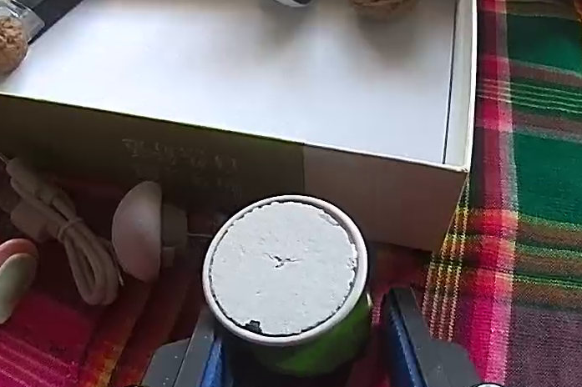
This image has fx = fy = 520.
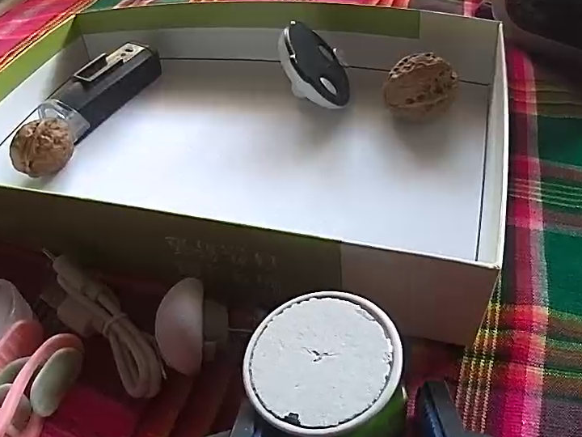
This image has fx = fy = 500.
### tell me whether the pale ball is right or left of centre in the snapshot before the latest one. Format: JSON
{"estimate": "left"}

